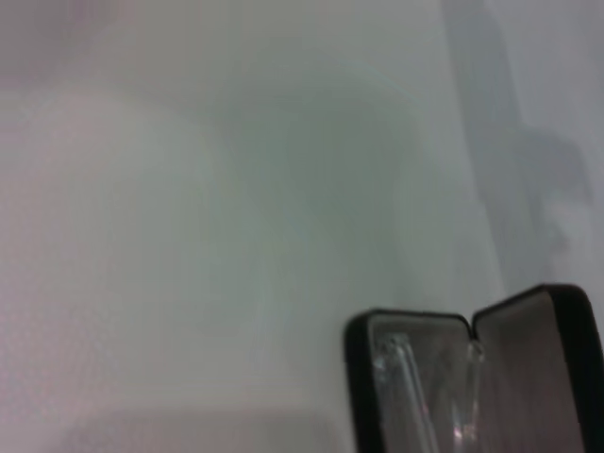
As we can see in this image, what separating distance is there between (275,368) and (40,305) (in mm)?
80

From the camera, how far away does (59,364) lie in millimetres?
161

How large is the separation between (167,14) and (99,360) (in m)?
0.126

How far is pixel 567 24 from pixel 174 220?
1.256ft

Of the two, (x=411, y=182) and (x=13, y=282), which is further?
(x=411, y=182)

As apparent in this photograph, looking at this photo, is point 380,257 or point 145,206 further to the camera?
point 380,257

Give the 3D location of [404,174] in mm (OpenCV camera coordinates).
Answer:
(46, -26, 276)

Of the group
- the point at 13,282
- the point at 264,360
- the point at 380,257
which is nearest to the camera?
the point at 13,282

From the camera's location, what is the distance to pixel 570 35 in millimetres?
442

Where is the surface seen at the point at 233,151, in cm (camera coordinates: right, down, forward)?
(-2.8, -2.9, 21.6)

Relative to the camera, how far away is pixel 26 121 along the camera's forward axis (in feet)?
0.566

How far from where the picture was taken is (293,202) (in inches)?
8.95

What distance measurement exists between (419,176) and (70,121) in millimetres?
165

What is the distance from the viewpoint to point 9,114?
170 mm

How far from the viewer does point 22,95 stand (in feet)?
0.569

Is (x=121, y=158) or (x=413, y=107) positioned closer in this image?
(x=121, y=158)

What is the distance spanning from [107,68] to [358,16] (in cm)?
13.9

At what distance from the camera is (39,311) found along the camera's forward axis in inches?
6.36

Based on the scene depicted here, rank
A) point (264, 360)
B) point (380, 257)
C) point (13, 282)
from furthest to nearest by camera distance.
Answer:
1. point (380, 257)
2. point (264, 360)
3. point (13, 282)

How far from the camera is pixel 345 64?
0.269m

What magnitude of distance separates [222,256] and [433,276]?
113mm

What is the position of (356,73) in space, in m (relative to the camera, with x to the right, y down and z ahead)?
(0.023, -0.074, 0.272)

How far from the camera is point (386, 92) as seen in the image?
11.14 inches
